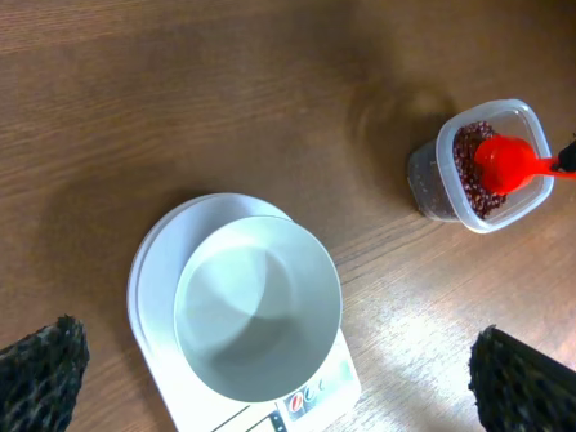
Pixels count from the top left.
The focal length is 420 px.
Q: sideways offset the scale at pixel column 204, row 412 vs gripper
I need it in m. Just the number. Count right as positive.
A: -0.060
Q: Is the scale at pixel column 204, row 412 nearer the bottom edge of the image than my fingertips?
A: Yes.
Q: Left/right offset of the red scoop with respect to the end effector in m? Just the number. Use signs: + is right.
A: 0.222
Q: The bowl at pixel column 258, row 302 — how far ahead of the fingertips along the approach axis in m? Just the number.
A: 0.182
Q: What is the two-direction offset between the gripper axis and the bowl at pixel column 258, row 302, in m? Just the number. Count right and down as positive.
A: -0.021, 0.138
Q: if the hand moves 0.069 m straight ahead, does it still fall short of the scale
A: Yes.
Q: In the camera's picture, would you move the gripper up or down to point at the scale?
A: down
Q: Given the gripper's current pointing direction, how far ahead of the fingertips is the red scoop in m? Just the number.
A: 0.323
